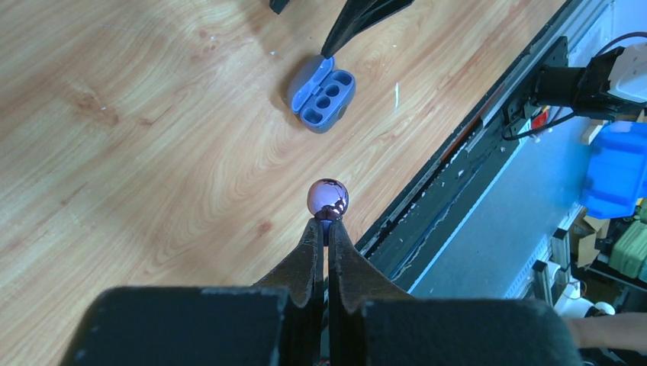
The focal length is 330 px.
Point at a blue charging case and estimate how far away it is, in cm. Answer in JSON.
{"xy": [322, 85], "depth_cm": 29.9}
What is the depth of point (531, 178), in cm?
66.8
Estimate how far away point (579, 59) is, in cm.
64.7
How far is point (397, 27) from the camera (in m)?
0.354
